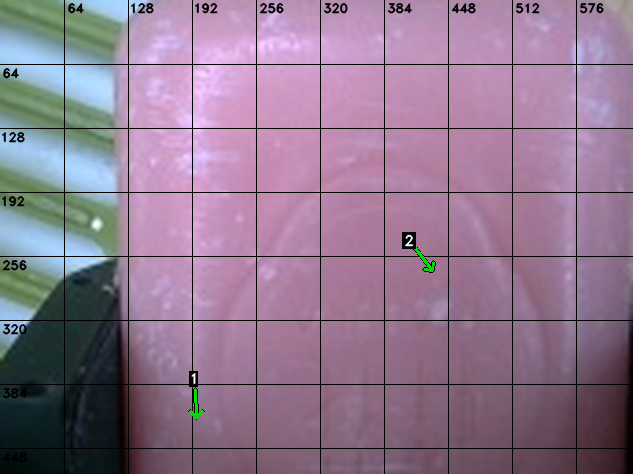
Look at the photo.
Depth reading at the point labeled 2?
The depth is 69 mm.
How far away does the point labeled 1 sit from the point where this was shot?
The depth is 68 mm.
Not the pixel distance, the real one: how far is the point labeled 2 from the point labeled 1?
roughly 24 mm
